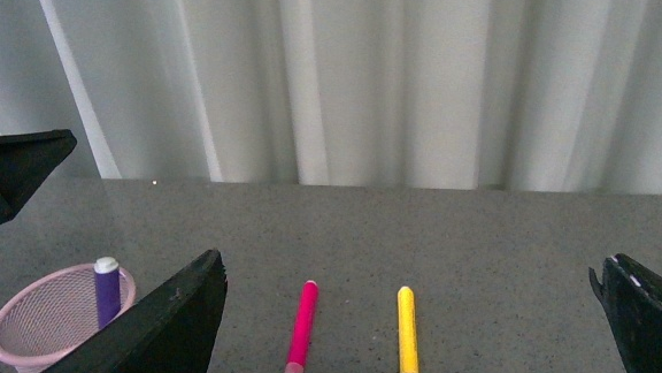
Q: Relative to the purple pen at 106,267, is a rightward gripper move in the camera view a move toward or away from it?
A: Away from
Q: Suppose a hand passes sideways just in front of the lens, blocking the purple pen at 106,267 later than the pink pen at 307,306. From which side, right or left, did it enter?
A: Right
